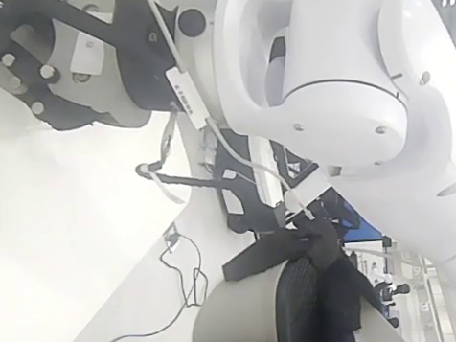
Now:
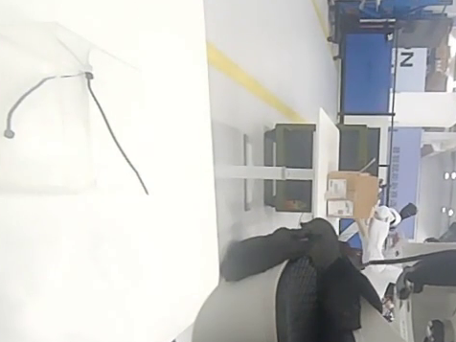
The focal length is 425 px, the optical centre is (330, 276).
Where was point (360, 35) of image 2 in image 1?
out of view
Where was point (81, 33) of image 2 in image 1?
out of view
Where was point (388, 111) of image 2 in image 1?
out of view
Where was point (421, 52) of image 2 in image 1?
out of view
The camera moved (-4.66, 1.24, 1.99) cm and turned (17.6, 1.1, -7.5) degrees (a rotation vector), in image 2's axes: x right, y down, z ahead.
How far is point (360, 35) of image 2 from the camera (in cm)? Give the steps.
Same point in image 1: out of view, so can't triangulate
Estimated depth ≈ 551.3 cm
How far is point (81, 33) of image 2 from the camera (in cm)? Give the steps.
Same point in image 1: out of view, so can't triangulate
Estimated depth ≈ 32.1 cm
